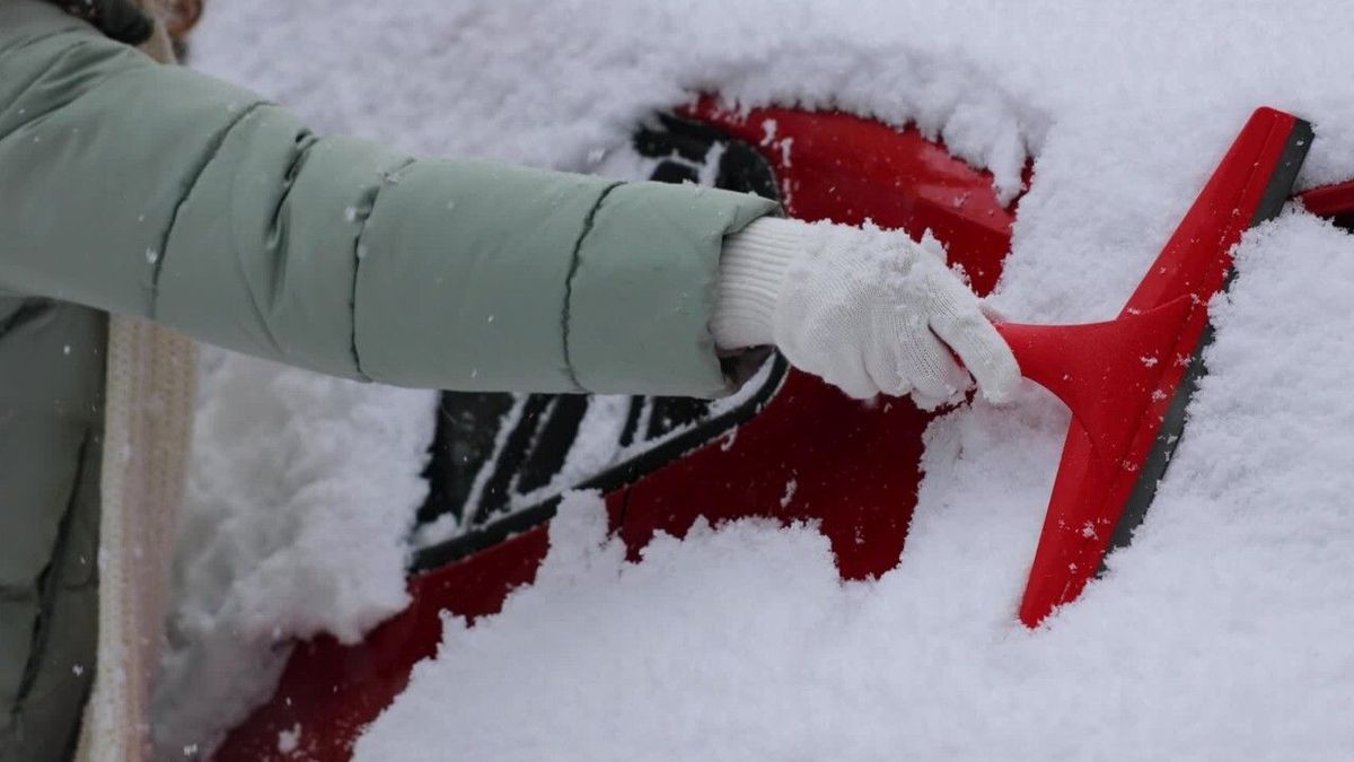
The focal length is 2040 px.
Operator: 200 mm of clearance, enough for the white knitted glove at (860, 311)?
Robot: Yep
Operator: What is the depth value of the red ice scraper at (1144, 365) (mm)?
Robot: Roughly 1021 mm
Operator: Which of these two is the bigger thing: the red ice scraper at (1144, 365), the black rubber blade edge at (1196, 364)?
Robot: The red ice scraper
